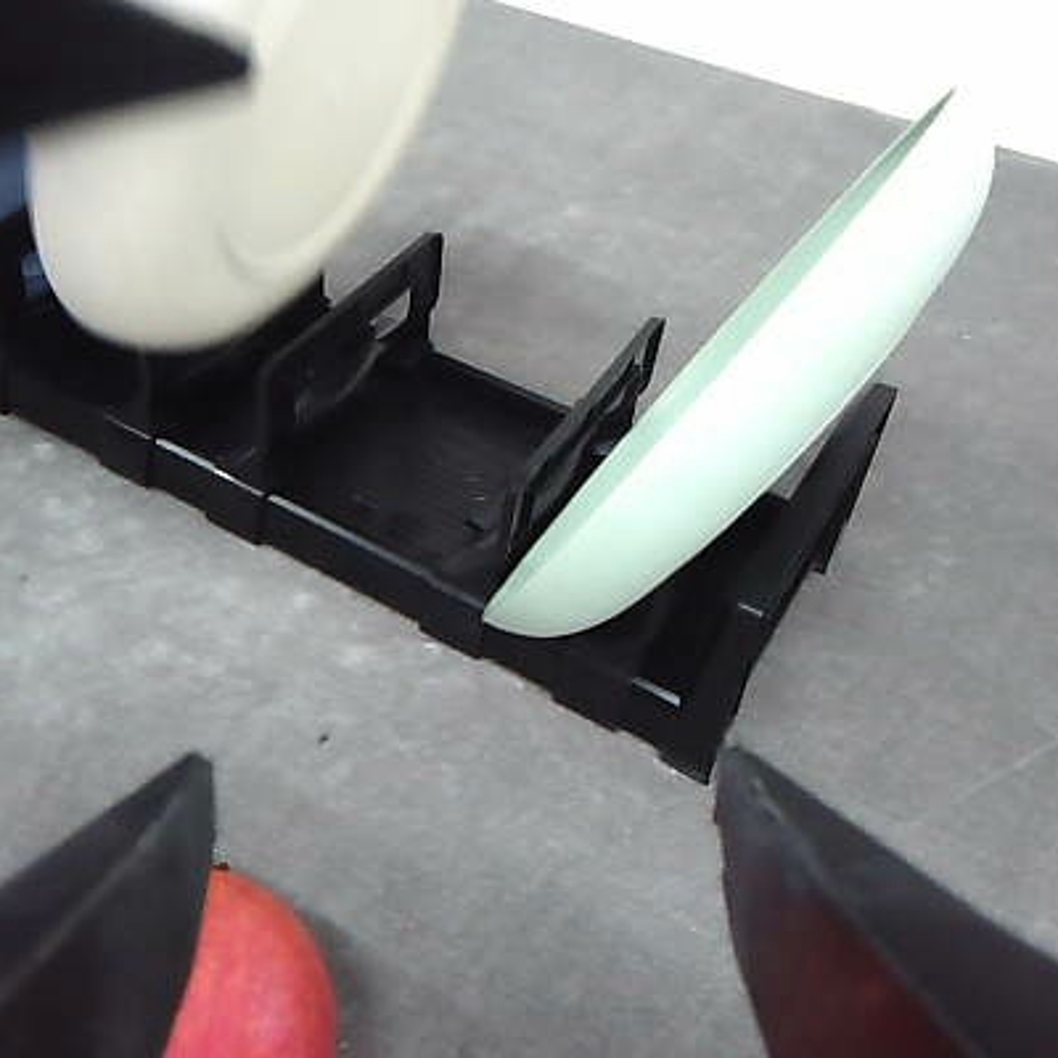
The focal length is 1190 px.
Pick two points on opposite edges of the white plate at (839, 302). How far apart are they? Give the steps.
Real size ≈ 16.2 cm
Edge pixels: (541, 636), (986, 140)
Size in pixels = √((986 - 541)² + (636 - 140)²) = 666 px
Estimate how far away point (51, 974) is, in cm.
8.4
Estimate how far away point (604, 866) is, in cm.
34.7
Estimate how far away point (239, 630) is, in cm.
40.0
